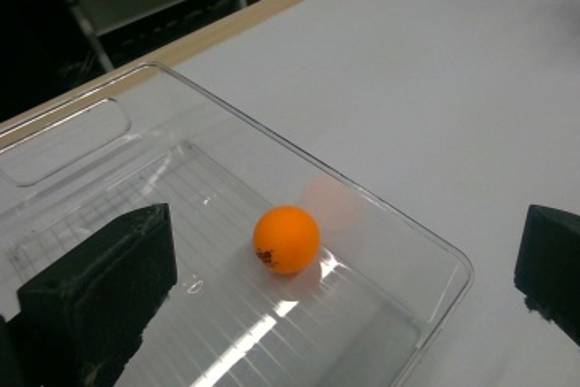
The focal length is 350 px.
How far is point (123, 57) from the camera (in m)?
1.740
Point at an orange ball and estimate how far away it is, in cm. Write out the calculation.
Pixel: (287, 239)
Opposite edges: (263, 215), (312, 264)
Size in pixels = √((312 - 263)² + (264 - 215)²) = 69 px
Actual size ≈ 4.2 cm
Distance = focal length · actual size / size in pixels = 350 · 4.2 / 69 = 21.3 cm
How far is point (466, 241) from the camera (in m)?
0.235
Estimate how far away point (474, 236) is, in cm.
23.7
